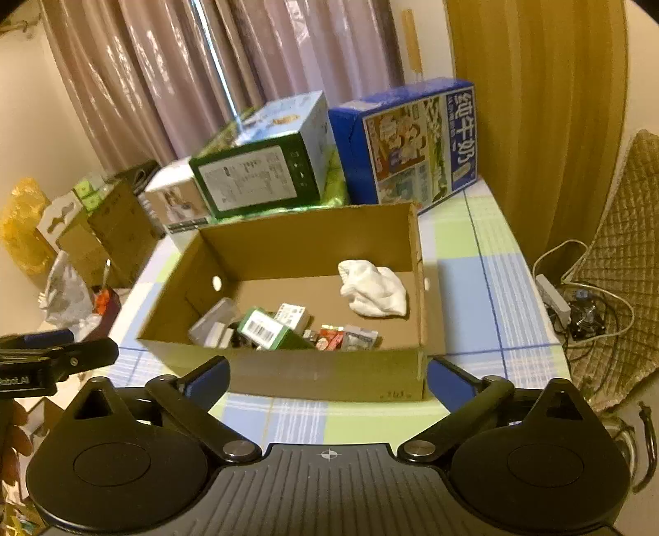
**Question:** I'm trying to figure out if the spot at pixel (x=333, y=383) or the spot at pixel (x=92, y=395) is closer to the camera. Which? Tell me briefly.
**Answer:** the spot at pixel (x=92, y=395)

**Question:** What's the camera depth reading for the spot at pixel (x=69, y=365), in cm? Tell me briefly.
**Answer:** Roughly 12.9 centimetres from the viewpoint.

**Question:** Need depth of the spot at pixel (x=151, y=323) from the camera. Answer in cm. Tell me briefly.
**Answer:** 35.5 centimetres or so.

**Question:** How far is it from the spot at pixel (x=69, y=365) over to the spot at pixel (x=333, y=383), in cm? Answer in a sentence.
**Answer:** They're about 24.8 centimetres apart.

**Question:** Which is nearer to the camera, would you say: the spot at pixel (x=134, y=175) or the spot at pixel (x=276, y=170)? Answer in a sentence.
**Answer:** It's the spot at pixel (x=276, y=170).

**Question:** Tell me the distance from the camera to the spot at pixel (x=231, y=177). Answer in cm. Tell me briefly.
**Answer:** Maybe 46.7 centimetres.

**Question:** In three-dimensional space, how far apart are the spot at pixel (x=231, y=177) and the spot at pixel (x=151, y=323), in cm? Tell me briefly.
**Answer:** roughly 26.1 centimetres

